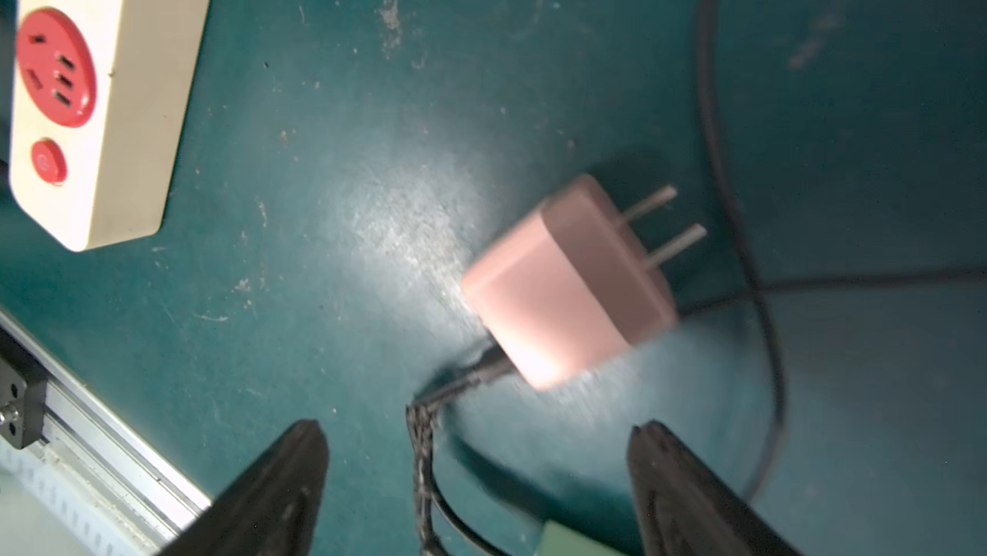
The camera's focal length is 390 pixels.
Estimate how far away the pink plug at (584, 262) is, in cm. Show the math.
Real size ≈ 4.3 cm
Opposite edges: (541, 203), (641, 341)
Size in pixels = √((641 - 541)² + (341 - 203)²) = 170 px
Depth = focal length · real size / size in pixels = 390 · 4.3 / 170 = 9.9 cm
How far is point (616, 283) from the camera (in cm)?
10.1
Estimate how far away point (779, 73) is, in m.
0.100
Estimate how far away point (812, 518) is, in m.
0.121
